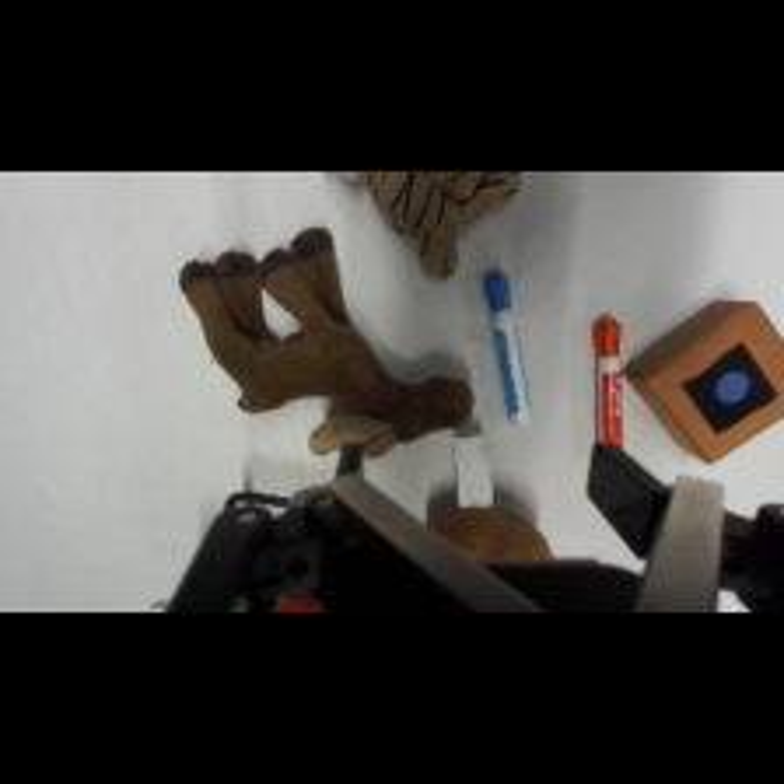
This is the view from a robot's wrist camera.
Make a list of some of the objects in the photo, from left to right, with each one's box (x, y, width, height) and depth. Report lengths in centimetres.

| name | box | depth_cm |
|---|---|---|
| brown plush toy | [182, 231, 290, 227] | 30.9 |
| brown plush toy | [364, 172, 158, 108] | 25.1 |
| blue marker | [486, 273, 46, 154] | 31.9 |
| red marker | [595, 315, 28, 133] | 31.9 |
| wooden block | [626, 301, 158, 161] | 29.8 |

